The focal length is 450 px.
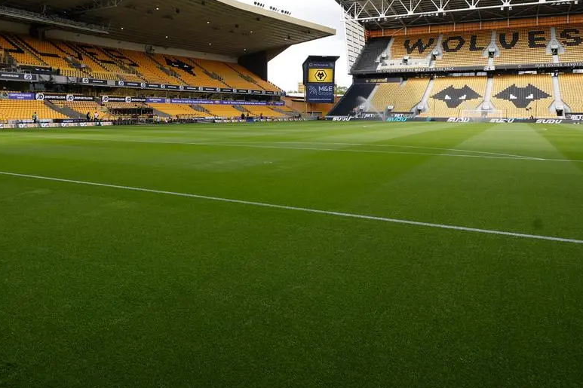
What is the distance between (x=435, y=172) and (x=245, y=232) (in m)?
5.14

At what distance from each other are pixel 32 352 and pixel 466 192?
18.6ft

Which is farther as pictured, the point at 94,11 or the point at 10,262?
the point at 94,11

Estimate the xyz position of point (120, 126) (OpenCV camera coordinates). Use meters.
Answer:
(-12.21, -4.79, 30.99)

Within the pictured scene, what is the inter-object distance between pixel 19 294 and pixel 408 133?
20594 millimetres

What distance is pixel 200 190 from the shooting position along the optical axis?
6.39 meters

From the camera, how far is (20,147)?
13.0 meters

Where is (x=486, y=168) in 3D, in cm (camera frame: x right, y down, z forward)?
(370, -54, 909)

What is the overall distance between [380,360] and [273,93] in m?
54.7

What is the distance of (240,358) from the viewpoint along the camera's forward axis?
7.24ft

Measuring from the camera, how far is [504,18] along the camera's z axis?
4998cm

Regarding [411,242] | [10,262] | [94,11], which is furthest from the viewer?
[94,11]

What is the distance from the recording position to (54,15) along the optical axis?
34426 millimetres

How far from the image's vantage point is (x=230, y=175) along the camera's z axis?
312 inches

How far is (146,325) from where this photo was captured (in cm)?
248

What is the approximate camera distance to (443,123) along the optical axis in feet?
122

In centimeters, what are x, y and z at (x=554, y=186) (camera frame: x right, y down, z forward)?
(384, -15, 711)

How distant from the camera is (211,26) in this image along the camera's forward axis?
135 feet

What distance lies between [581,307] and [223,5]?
3623 cm

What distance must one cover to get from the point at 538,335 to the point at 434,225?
86.3 inches

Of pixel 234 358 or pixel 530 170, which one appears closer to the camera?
pixel 234 358

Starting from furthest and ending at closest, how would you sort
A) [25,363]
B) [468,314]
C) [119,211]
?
[119,211], [468,314], [25,363]

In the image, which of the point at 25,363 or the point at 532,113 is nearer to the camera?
the point at 25,363
